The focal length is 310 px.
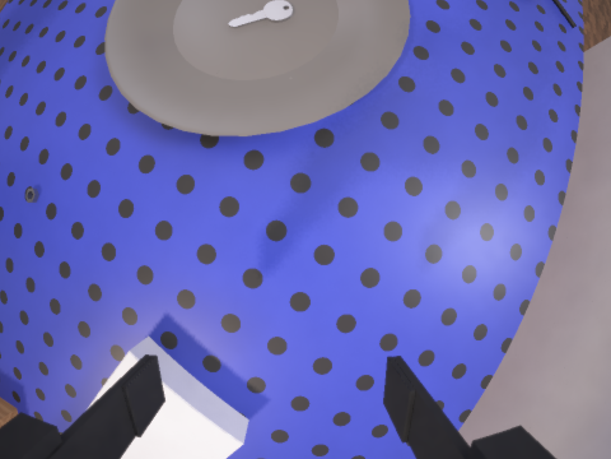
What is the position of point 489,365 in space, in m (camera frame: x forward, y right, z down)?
(0.175, 0.127, 0.093)

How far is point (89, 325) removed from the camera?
16.3cm

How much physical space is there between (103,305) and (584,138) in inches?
24.23

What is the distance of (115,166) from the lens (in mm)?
165

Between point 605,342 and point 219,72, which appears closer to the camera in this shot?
point 219,72

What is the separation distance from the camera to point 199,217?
167mm

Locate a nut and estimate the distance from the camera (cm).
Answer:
(32, 193), 16.1 cm

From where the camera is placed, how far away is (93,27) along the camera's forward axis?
16.4cm

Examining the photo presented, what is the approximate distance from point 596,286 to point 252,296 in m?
0.370

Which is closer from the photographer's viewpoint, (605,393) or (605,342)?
(605,393)

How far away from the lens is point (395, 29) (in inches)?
5.97

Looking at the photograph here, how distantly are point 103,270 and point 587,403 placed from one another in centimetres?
43.1

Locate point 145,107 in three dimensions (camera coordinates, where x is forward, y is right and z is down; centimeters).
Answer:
(14.3, -8.5, -6.5)

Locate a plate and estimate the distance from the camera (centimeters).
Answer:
(261, 60), 16.5 centimeters

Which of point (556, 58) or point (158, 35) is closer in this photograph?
point (158, 35)

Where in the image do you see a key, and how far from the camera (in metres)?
(267, 13), 0.163 metres

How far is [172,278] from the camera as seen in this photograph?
16.6cm

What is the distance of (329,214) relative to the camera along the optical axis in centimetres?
17.0

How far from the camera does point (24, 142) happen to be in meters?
0.161

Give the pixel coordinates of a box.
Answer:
(169, 441)

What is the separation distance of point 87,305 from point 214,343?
9.1 centimetres
